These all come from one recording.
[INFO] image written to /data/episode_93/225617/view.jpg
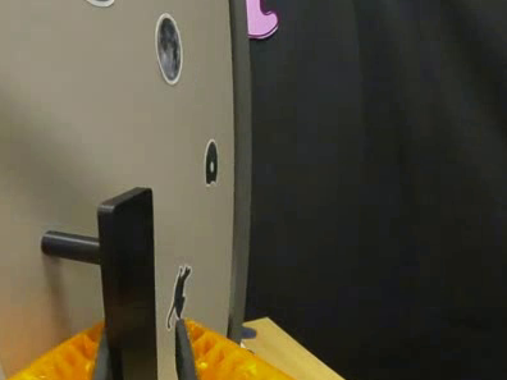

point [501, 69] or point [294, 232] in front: point [501, 69]
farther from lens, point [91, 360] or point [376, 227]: point [376, 227]
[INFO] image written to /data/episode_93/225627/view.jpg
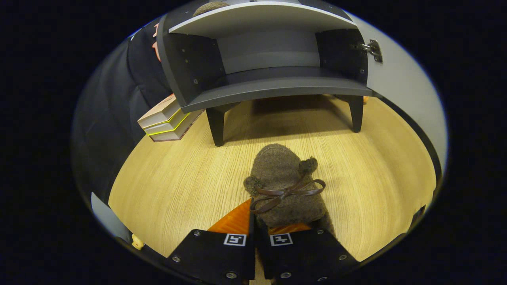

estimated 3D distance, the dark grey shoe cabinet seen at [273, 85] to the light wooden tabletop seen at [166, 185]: 30.1 cm
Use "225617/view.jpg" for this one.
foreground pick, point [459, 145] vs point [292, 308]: point [459, 145]
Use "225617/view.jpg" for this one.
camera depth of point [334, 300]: 115.5 cm
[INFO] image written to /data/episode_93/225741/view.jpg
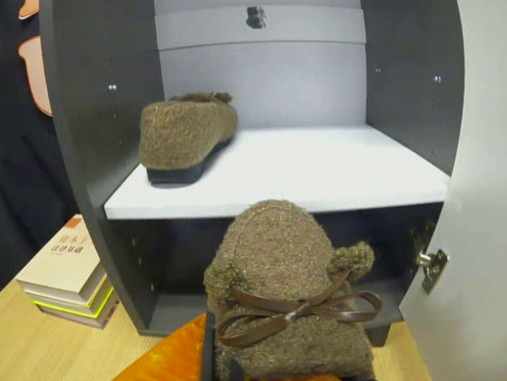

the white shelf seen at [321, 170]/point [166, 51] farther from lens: point [166, 51]
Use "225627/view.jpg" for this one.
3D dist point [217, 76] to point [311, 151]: 32.6 cm
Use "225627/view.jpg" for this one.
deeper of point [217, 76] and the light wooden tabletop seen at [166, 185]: point [217, 76]
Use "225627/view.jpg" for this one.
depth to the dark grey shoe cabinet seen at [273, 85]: 17.7 cm
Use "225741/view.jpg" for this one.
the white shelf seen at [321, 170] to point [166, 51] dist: 33.1 cm
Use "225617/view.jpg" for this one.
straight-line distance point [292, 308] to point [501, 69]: 85.5 cm
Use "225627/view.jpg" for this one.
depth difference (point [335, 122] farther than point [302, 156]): 5.8 cm
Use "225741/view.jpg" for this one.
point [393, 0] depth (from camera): 29.0 cm
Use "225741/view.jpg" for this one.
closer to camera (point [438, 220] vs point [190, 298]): point [438, 220]
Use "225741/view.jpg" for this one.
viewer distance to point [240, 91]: 45.8 cm
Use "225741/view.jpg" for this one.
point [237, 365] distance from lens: 9.1 cm
